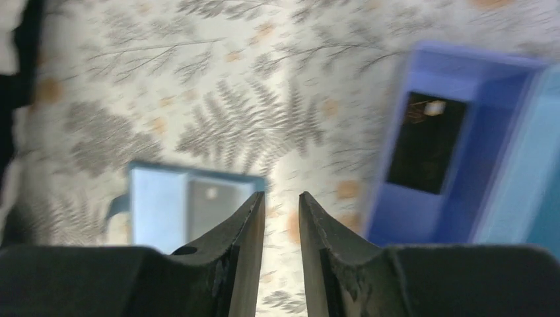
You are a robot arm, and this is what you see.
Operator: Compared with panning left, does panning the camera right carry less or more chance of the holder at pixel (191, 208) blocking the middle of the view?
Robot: less
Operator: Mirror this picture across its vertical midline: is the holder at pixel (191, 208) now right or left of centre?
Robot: right
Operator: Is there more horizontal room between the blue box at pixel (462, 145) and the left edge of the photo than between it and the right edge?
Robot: yes
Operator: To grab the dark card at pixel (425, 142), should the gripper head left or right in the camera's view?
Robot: right
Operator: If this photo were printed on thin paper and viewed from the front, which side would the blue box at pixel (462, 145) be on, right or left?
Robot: right
